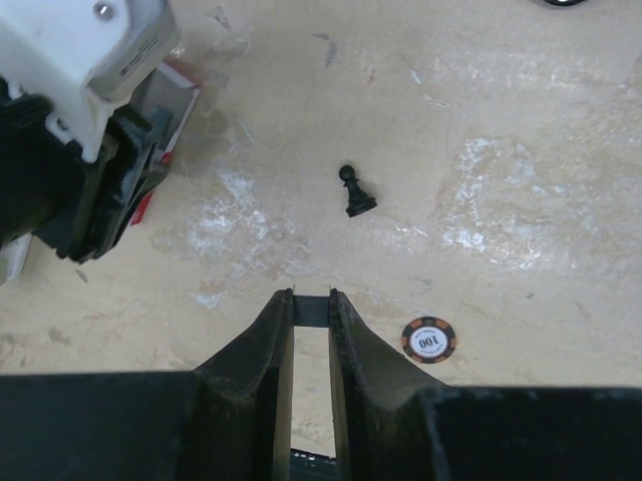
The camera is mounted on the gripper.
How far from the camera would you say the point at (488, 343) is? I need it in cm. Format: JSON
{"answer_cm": 32.0}

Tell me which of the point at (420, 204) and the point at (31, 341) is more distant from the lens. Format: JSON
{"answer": "point at (31, 341)"}

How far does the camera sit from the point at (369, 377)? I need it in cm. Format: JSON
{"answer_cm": 7.7}

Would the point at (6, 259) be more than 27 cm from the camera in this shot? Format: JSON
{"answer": true}

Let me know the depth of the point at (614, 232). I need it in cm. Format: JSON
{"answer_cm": 27.6}

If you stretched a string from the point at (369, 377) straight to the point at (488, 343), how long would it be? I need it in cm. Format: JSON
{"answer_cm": 27.3}

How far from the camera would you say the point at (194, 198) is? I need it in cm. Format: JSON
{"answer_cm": 31.8}

